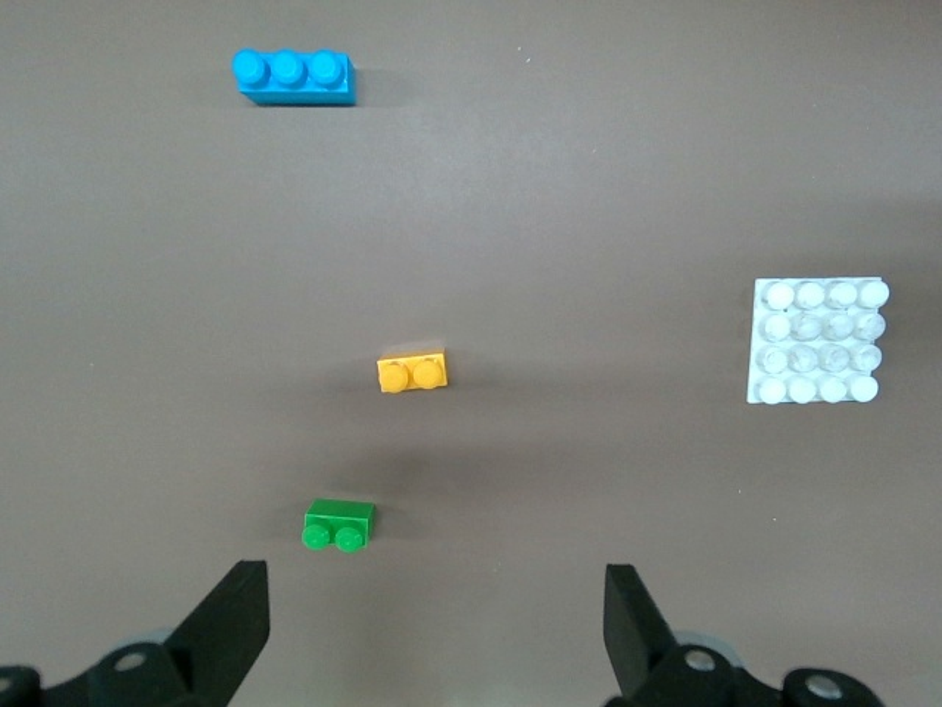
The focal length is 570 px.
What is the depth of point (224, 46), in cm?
51.3
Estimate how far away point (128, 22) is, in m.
0.507
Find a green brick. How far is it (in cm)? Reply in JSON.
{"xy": [342, 523], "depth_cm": 56.0}
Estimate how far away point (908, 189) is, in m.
0.557
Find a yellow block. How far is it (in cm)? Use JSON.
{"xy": [404, 371], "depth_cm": 53.0}
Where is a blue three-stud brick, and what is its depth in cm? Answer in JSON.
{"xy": [286, 77], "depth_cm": 47.4}
